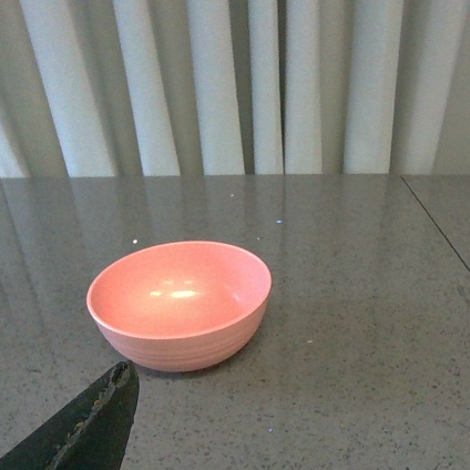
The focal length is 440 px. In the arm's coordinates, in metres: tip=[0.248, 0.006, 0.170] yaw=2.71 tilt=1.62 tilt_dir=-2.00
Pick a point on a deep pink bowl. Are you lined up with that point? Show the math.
Deep pink bowl: pixel (181, 303)
Going straight down, the gripper lands: below the image
Offset right in the image ≈ -0.089 m
Offset up in the image ≈ 0.255 m
Image right, in the arm's axes = (cos(yaw), sin(yaw)) = (cos(2.71), sin(2.71)) = (-0.908, 0.418)
Image up, in the arm's axes = (-sin(yaw), cos(yaw)) = (-0.418, -0.908)
Move = offset right × image right + offset up × image up = -0.089 × (-0.908, 0.418) + 0.255 × (-0.418, -0.908) = (-0.026, -0.269) m
Goal = tip + move = (0.248, 0.006) + (-0.026, -0.269) = (0.222, -0.263) m
Length of the move = √((-0.026)² + (-0.269)²) = 0.270 m
Lined up (within 0.02 m)? 0.270 ≥ 0.02, so no
